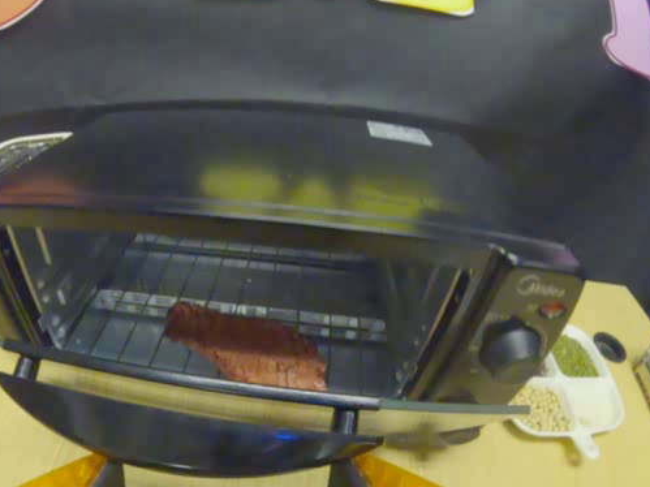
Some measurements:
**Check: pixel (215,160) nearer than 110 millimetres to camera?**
no

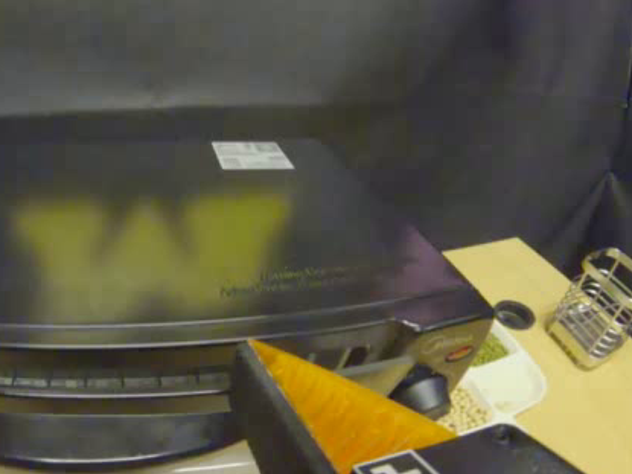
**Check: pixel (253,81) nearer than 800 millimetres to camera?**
yes

